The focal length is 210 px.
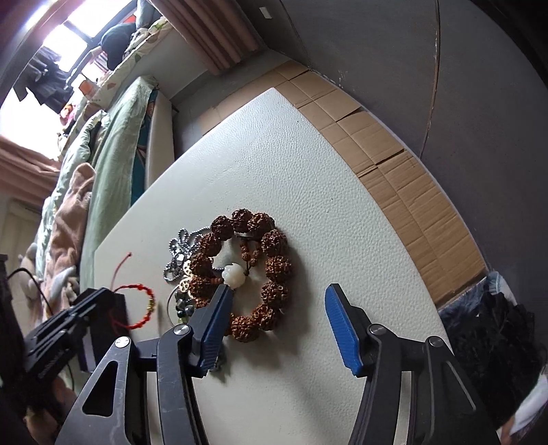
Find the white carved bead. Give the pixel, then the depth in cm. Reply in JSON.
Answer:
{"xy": [234, 276], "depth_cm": 14.9}

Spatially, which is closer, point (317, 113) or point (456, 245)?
point (456, 245)

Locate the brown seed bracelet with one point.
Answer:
(253, 270)

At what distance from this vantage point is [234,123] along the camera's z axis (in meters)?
0.218

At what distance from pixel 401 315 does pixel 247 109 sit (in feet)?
0.824

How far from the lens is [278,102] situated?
0.648 ft

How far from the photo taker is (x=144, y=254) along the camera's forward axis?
0.744 ft

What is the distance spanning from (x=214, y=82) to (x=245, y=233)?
1607mm

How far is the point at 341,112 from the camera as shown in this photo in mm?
697

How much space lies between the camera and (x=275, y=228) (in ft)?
0.519

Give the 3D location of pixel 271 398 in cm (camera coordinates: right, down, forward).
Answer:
(-0.4, 12.0, 12.2)

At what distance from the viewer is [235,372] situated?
13.9cm

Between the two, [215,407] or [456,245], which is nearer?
[215,407]

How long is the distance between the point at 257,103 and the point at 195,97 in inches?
57.70

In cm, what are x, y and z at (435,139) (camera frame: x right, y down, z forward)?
(41.6, -25.3, 39.3)

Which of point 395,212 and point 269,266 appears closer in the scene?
point 269,266

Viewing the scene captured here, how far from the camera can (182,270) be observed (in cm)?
18.7

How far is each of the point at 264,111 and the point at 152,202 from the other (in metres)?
0.186

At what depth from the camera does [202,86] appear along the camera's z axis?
1.276m
